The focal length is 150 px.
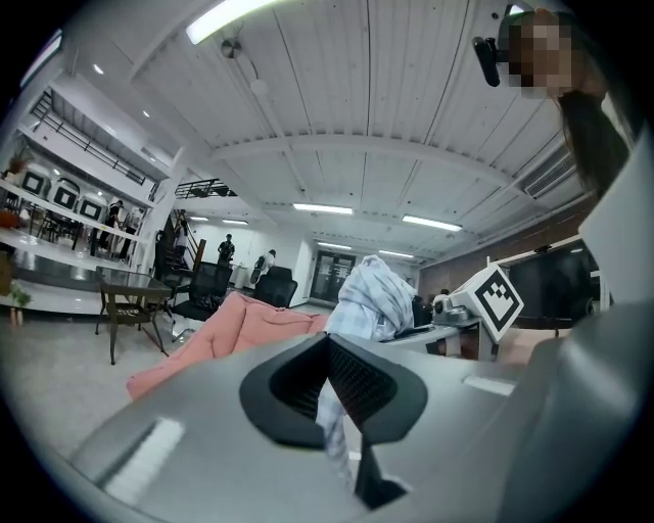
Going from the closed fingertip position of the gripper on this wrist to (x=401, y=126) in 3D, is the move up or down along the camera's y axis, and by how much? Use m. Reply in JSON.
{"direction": "up", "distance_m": 1.672}

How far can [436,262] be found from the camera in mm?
4603

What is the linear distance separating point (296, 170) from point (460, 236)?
4.20 metres

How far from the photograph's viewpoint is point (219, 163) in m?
2.36

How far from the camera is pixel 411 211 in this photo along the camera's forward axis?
314.6 centimetres

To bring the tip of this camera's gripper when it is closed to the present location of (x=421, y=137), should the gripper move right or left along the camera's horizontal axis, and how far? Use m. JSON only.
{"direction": "right", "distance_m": 1.179}

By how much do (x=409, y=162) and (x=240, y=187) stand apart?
3.52 metres

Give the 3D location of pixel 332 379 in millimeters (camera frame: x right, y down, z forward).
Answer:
(4, 85, 93)

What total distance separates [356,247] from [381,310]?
15.822 feet

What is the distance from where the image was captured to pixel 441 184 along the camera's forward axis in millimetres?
2077

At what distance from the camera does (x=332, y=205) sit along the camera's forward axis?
9.654 feet

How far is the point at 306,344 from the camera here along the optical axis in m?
0.09

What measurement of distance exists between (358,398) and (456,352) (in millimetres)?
134

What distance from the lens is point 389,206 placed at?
10.449 ft

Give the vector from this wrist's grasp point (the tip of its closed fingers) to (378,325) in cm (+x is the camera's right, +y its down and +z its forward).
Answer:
(4.8, 1.7, 4.6)

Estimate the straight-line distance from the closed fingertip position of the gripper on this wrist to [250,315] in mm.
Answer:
854

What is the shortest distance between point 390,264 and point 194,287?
520.1 centimetres

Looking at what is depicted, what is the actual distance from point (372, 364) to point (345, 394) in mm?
39

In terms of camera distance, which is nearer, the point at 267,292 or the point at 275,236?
the point at 267,292

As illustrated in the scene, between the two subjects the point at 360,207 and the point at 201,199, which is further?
the point at 201,199

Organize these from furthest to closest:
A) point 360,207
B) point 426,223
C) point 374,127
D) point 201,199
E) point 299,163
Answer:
1. point 201,199
2. point 360,207
3. point 426,223
4. point 299,163
5. point 374,127

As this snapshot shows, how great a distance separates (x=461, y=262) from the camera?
3705 millimetres

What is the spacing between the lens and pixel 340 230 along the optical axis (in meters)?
4.81

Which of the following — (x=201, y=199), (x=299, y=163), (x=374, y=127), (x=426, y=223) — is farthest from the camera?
(x=201, y=199)

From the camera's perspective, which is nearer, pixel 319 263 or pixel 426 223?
pixel 426 223

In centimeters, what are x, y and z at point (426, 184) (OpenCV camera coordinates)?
(170.5, -130.6, 220.5)

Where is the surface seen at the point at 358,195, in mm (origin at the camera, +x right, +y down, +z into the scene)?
(658, -1368, 3054)
